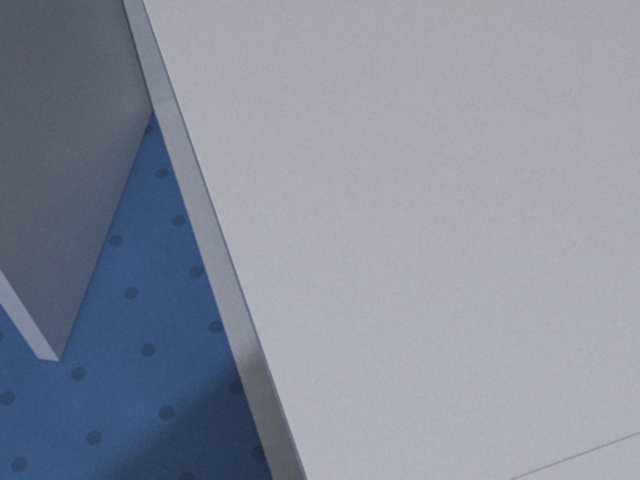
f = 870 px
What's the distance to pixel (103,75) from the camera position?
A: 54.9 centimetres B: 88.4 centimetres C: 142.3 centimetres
A
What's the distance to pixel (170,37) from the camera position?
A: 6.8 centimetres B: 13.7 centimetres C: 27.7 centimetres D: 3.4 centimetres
C
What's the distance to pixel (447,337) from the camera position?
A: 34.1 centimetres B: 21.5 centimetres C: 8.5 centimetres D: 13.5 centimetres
B
